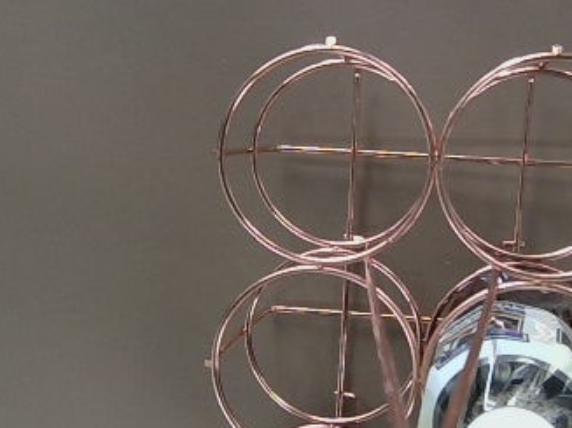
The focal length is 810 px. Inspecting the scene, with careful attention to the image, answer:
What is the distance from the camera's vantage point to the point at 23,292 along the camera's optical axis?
1.554 ft

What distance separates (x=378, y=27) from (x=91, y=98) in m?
0.16

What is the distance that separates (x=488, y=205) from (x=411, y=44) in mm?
95

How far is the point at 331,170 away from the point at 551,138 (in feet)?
0.39

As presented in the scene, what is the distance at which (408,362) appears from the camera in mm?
441

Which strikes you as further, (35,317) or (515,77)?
(35,317)

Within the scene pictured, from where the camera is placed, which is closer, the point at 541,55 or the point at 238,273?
the point at 541,55

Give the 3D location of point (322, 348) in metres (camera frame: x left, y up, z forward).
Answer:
(-0.020, -0.075, 0.449)

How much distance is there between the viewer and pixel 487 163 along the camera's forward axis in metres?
0.43

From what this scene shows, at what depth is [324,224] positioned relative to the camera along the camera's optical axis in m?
0.45

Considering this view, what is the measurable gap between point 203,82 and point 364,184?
4.11 inches

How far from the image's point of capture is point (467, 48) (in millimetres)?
432

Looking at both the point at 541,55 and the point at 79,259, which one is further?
the point at 79,259

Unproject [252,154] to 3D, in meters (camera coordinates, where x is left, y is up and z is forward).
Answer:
(0.018, 0.032, 0.448)

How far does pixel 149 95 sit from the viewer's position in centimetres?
45.8

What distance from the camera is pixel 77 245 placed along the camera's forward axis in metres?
0.47

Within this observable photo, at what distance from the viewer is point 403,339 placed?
44.1 centimetres

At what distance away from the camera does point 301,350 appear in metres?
0.45

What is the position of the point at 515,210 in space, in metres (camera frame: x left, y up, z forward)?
(-0.123, 0.002, 0.431)

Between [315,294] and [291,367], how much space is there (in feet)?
0.14

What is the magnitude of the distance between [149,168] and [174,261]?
5.3cm
